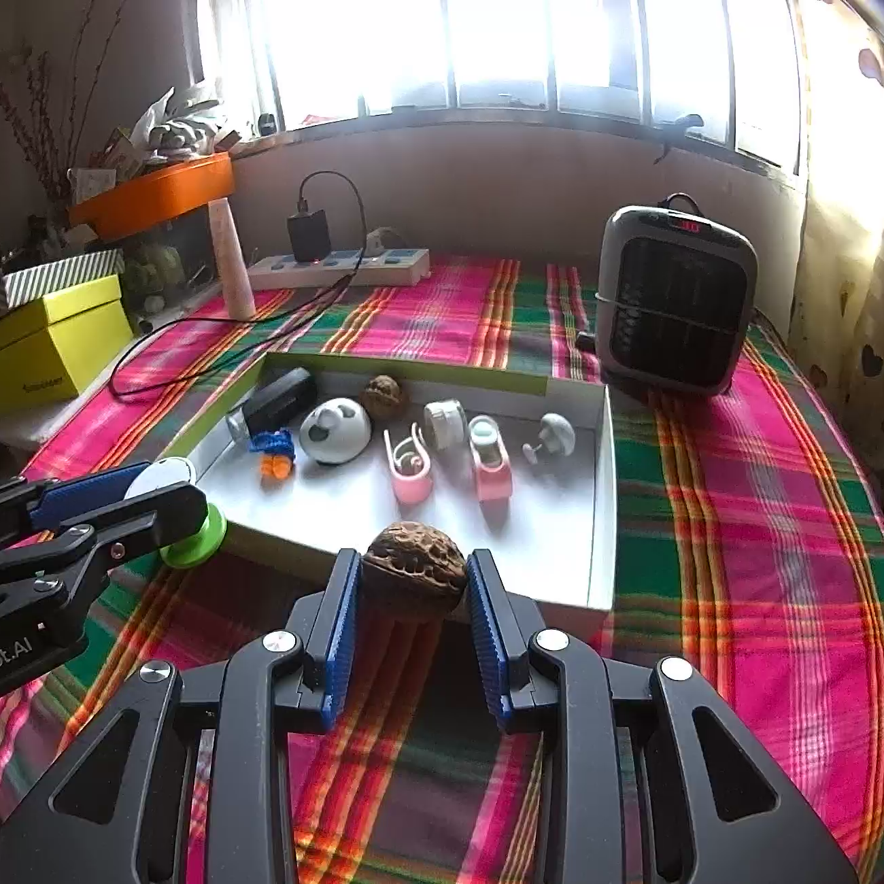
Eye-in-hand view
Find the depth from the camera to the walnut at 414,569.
4.2 inches
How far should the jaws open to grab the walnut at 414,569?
1.1 inches
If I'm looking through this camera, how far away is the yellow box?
14.4 inches
